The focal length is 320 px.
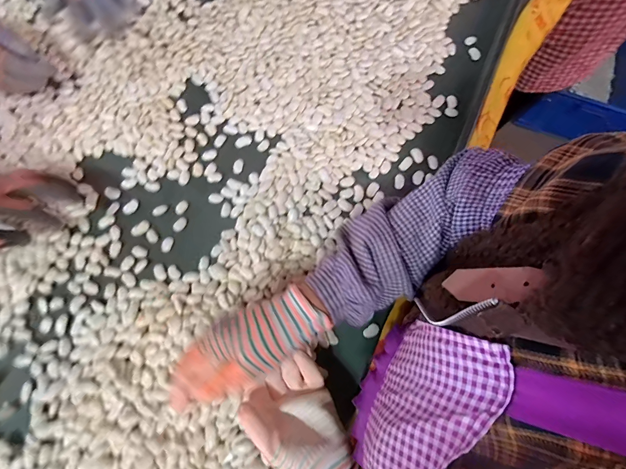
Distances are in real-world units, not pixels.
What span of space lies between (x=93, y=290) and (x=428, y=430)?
1.441 feet

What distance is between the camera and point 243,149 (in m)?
0.489

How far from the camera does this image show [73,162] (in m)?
0.475

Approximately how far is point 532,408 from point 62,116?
637mm

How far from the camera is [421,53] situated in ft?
1.700

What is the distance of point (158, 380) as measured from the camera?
1.305 ft

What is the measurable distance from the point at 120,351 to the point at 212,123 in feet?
1.139

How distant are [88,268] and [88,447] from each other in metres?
0.222

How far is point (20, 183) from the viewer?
37.0 centimetres

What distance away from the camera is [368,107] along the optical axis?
0.490m

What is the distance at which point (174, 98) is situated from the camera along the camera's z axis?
0.506 metres

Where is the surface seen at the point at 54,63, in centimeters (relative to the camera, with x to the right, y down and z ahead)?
(-40.8, -26.9, 50.4)

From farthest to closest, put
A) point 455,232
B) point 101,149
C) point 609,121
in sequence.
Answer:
point 609,121 → point 101,149 → point 455,232

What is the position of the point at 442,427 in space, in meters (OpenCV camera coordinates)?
(0.082, 0.122, 0.201)

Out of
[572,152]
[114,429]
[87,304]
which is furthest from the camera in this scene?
[87,304]

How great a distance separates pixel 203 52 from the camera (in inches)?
20.14

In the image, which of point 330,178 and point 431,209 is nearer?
point 431,209

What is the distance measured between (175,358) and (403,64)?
54.2 centimetres

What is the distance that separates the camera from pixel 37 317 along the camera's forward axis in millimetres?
426

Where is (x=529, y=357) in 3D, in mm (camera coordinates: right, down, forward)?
(119, 67, 175)

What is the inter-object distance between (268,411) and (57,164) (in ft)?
1.498

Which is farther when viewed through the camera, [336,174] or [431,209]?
[336,174]

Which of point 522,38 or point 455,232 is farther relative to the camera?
point 522,38
